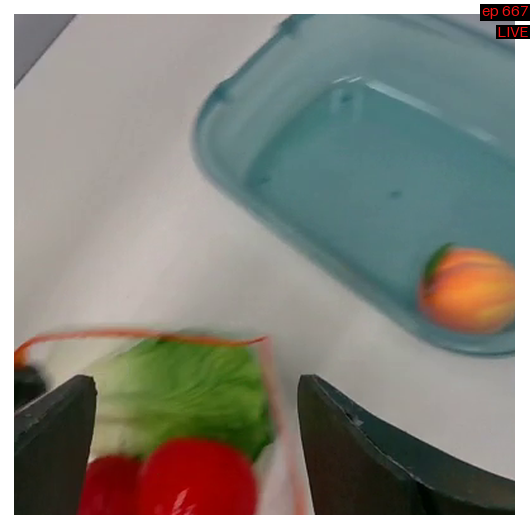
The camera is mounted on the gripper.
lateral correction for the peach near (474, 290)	Right by 20.3 centimetres.
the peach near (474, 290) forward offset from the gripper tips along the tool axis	17.0 centimetres.
